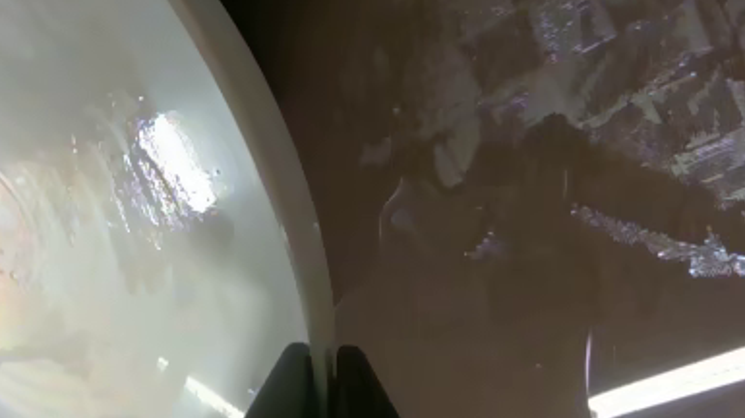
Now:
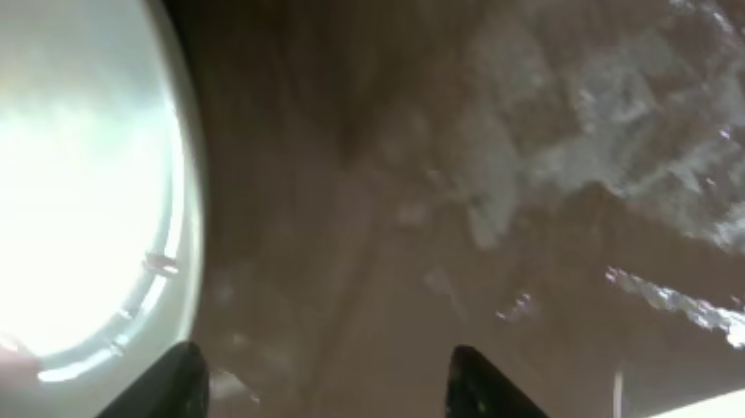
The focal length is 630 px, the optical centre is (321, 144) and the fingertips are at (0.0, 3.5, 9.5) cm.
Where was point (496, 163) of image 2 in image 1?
[459, 99]
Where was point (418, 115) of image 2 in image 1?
[380, 51]
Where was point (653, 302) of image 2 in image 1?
[615, 236]
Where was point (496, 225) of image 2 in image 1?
[460, 162]
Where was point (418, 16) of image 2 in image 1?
out of view
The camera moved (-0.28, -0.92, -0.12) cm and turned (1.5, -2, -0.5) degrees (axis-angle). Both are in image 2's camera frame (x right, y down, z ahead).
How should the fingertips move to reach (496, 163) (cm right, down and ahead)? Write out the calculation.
Same point in image 1: (459, 99)
Lens distortion: small
Without the rotation = (459, 99) rotated by (-1.5, 2, 0.5) degrees = (482, 117)
Parallax in y = 117 - 163 = -46 px
Pixels from centre = 117 - 144 = -27 px
Depth = (focal length * move down - pixels from centre * move ahead) / parallax = (630 * (-0.92) - (-27) * (-0.12)) / (-46) = (-579.6 - 3.24) / (-46) = -582.84 / (-46) = 12.7 cm
Right of the camera = (x - centre x) * depth / focal length = (496 - 321) * 12.7 / 630 = 3.5 cm
Down from the camera = (y - centre y) * depth / focal length = (163 - 144) * 12.7 / 630 = 0.4 cm
From the fingertips = (right, down, depth) - fingertips = (3.5, 0.4, 12.7) - (0.0, 3.5, 9.5) = (3.5, -3.1, 3.2) cm
Is that point where the fingertips would close? no
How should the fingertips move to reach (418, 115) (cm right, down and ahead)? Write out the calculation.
Same point in image 1: (380, 51)
Lens distortion: small
Without the rotation = (380, 51) rotated by (-1.5, 2, 0.5) degrees = (403, 68)
Parallax in y = 68 - 115 = -47 px
Pixels from centre = 68 - 144 = -76 px
Depth = (focal length * move down - pixels from centre * move ahead) / parallax = (630 * (-0.92) - (-76) * (-0.12)) / (-47) = (-579.6 - 9.12) / (-47) = -588.72 / (-47) = 12.5 cm
Right of the camera = (x - centre x) * depth / focal length = (418 - 321) * 12.5 / 630 = 1.9 cm
Down from the camera = (y - centre y) * depth / focal length = (115 - 144) * 12.5 / 630 = -0.6 cm
From the fingertips = (right, down, depth) - fingertips = (1.9, -0.6, 12.5) - (0.0, 3.5, 9.5) = (1.9, -4.1, 3.0) cm
Is that point where the fingertips would close? no
